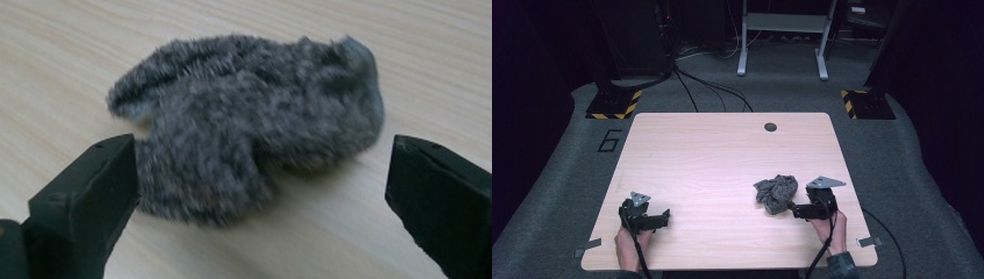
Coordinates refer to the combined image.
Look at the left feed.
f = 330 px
sensor-to-cloth at x=251, y=123 distance	14.9 centimetres
farther one between point x=407, y=127 and point x=237, y=230	point x=407, y=127
estimated depth of point x=184, y=238	16.1 centimetres
distance from the cloth at x=251, y=123 to point x=237, y=230	5.4 centimetres
